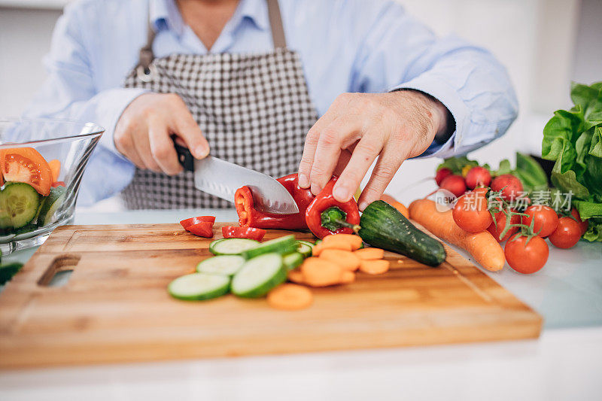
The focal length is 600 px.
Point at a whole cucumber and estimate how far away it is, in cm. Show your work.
Location: (399, 235)
Opposite edges: (362, 214), (444, 259)
Apparent size = √((444 − 362)² + (259 − 214)²) = 94 px
True size ≈ 10.7 cm
Depth = focal length × true size ÷ apparent size = 600 × 10.7 ÷ 94 = 68.3 cm
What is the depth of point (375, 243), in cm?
70.1
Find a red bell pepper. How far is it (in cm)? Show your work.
Location: (270, 217)
Opposite edges: (237, 212), (313, 199)
Apparent size = √((313 − 237)² + (212 − 199)²) = 77 px
True size ≈ 10.0 cm
Depth = focal length × true size ÷ apparent size = 600 × 10.0 ÷ 77 = 77.9 cm
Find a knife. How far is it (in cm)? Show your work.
Location: (237, 178)
Opposite edges: (178, 159), (297, 207)
Apparent size = √((297 − 178)² + (207 − 159)²) = 128 px
True size ≈ 17.1 cm
Depth = focal length × true size ÷ apparent size = 600 × 17.1 ÷ 128 = 80.2 cm
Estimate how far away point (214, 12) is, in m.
1.02
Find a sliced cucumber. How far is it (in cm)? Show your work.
Location: (199, 287)
Opposite edges: (167, 289), (229, 284)
Apparent size = √((229 − 167)² + (289 − 284)²) = 62 px
True size ≈ 6.2 cm
Depth = focal length × true size ÷ apparent size = 600 × 6.2 ÷ 62 = 60.0 cm
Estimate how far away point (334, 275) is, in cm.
59.5
